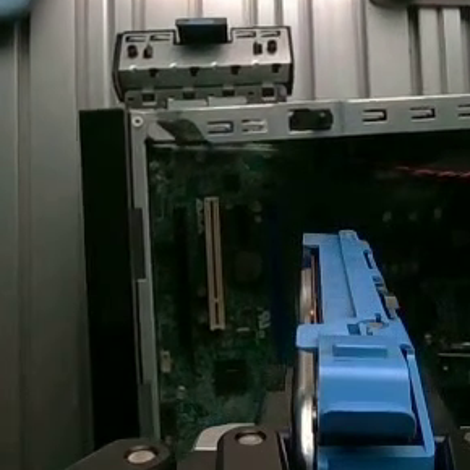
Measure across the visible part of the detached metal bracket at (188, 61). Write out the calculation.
Actual size ≈ 9.1 cm
Opposite edges: (111, 66), (294, 56)
Size in pixels = √((294 - 111)² + (66 - 56)²) = 183 px
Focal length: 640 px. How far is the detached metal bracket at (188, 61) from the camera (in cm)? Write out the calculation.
Depth = focal length · actual size / size in pixels = 640 · 9.1 / 183 = 31.8 cm
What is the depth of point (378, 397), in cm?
11.0
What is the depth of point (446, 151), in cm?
30.6
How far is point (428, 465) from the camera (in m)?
0.106
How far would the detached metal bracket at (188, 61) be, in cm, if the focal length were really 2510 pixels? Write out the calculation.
Depth = focal length · actual size / size in pixels = 2510 · 9.1 / 183 = 124.8 cm
